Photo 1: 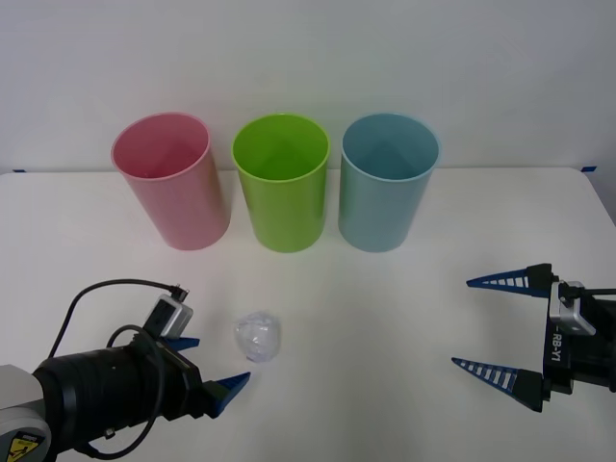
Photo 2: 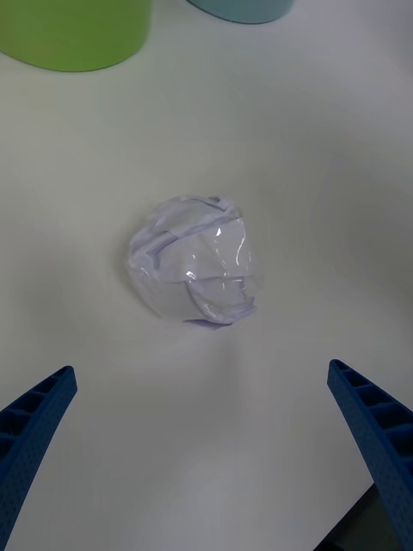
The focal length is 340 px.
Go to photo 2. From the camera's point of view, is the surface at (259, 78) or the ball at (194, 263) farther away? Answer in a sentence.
The surface at (259, 78), it's more distant.
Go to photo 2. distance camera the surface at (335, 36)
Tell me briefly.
Estimated at 0.36 meters.
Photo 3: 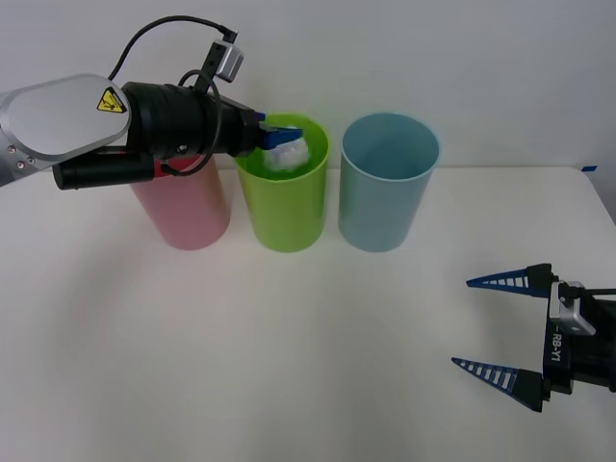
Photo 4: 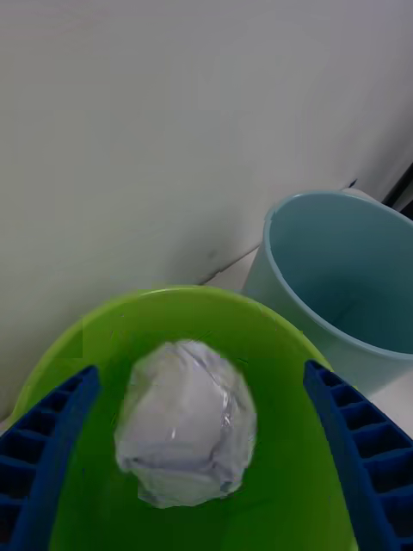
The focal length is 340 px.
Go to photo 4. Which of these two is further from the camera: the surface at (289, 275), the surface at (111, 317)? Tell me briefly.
The surface at (289, 275), by depth.
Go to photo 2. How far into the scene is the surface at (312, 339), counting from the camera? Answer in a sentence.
The camera is 0.25 meters from the surface at (312, 339).
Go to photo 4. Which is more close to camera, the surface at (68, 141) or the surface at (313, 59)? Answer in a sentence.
The surface at (68, 141) is in front.
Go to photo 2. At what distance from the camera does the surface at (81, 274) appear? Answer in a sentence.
Its depth is about 0.22 meters.
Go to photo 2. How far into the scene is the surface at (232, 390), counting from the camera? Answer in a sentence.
It's 0.22 meters away.
